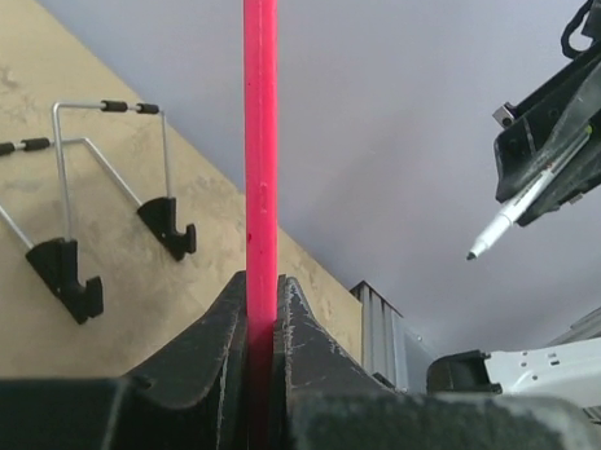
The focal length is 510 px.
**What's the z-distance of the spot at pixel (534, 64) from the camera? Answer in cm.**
The scene depth at the spot at pixel (534, 64) is 65.0 centimeters.

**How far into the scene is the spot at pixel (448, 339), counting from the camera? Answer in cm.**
The z-distance from the camera to the spot at pixel (448, 339) is 88.1 centimeters.

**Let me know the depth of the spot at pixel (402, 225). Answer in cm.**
Relative to the camera, the spot at pixel (402, 225) sits at a depth of 78.6 centimeters.

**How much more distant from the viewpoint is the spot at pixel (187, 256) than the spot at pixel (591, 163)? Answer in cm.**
The front-to-back separation from the spot at pixel (591, 163) back to the spot at pixel (187, 256) is 27.5 centimeters.

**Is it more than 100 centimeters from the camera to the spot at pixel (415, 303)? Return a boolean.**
false

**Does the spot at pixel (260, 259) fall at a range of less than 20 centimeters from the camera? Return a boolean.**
true

